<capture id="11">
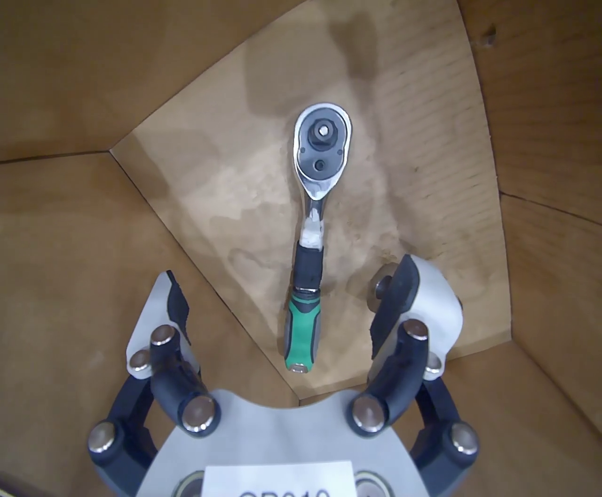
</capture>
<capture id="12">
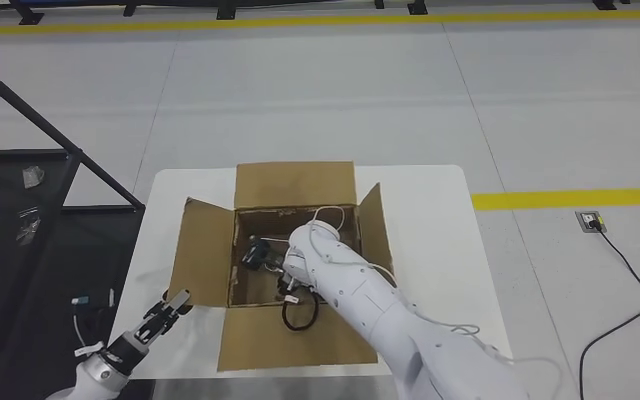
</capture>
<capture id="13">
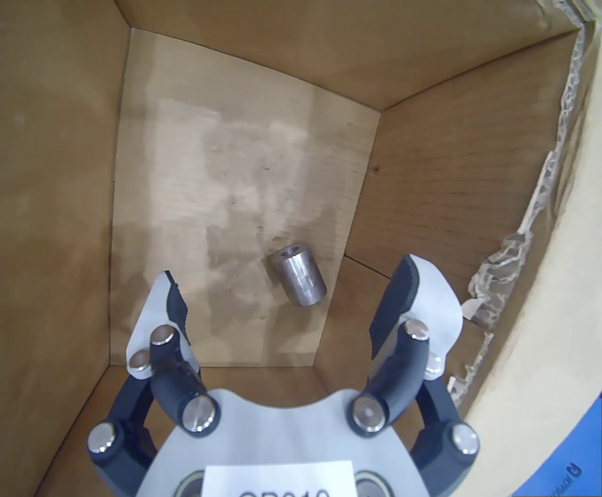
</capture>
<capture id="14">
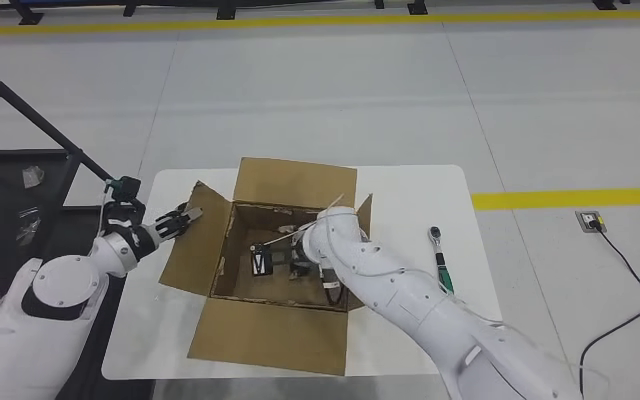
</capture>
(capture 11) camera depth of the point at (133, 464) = 60 mm.
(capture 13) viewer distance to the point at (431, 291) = 81 mm.
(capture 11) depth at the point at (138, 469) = 60 mm.
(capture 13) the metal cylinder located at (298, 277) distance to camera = 203 mm.
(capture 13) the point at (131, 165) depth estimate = 173 mm.
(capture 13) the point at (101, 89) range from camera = 133 mm.
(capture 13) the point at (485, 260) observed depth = 120 mm.
